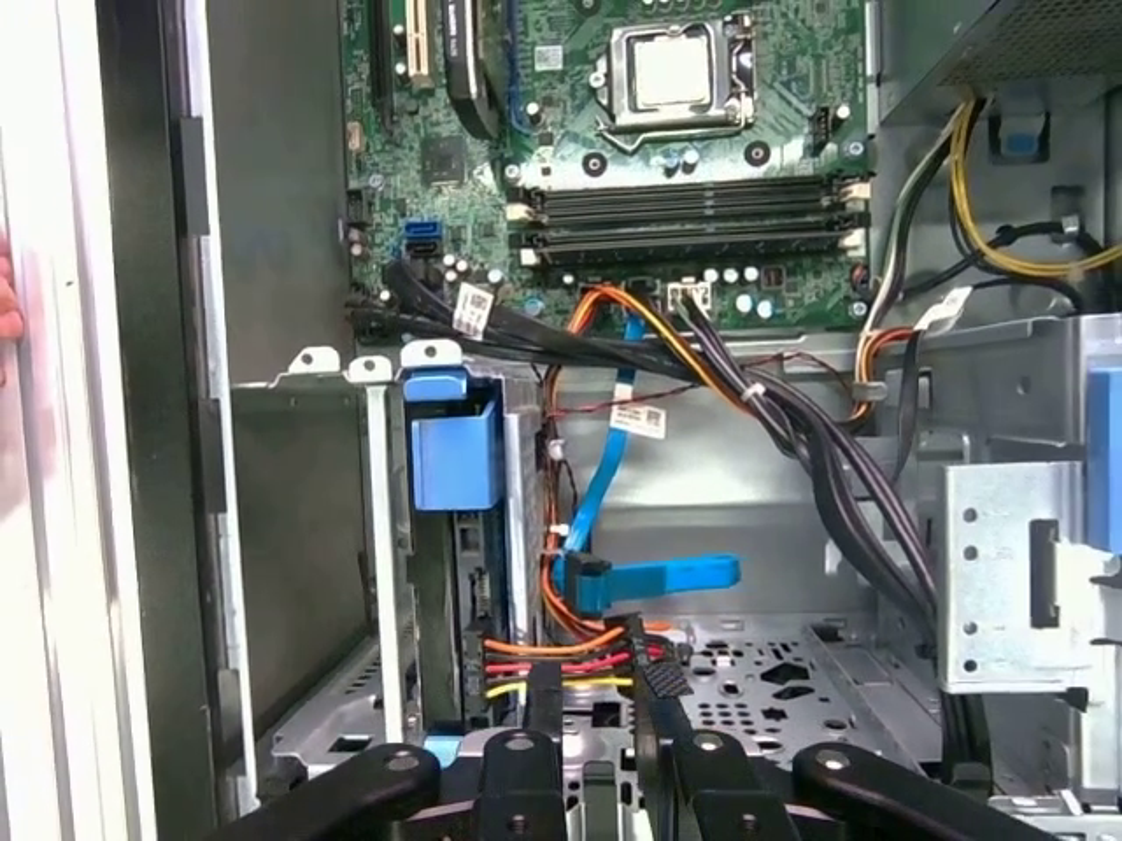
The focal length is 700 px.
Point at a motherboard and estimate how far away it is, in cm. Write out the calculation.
Pixel: (547, 149)
Edge pixels: (347, 166), (870, 166)
Apparent size = 870 - 347 = 523 px
Physical size ≈ 24.6 cm
Depth = focal length × physical size / apparent size = 700 × 24.6 / 523 = 32.9 cm
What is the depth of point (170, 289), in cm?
18.4
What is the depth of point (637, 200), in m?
0.319
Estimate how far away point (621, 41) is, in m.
0.319
